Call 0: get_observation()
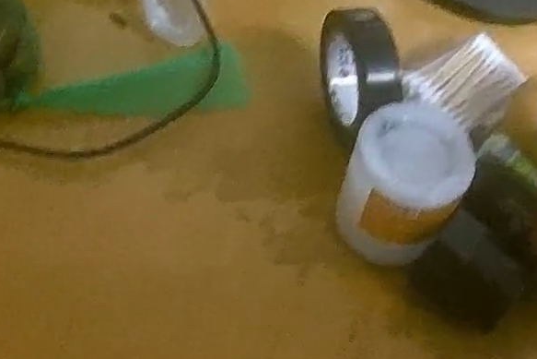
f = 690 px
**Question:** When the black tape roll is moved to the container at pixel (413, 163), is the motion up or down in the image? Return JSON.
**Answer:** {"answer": "down"}

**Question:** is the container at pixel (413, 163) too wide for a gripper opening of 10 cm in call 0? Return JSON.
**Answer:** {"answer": false}

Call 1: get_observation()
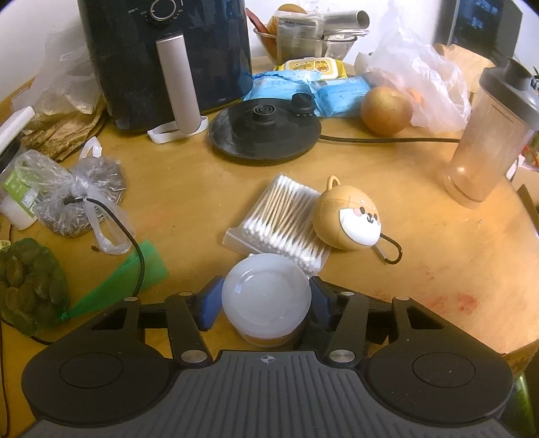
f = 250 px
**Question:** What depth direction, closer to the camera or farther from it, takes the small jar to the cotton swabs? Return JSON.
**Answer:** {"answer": "farther"}

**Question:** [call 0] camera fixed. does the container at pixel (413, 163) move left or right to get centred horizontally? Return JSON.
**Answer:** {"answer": "left"}

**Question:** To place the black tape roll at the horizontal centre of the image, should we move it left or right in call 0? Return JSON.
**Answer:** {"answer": "left"}

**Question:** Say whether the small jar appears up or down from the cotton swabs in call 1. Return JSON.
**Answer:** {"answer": "down"}

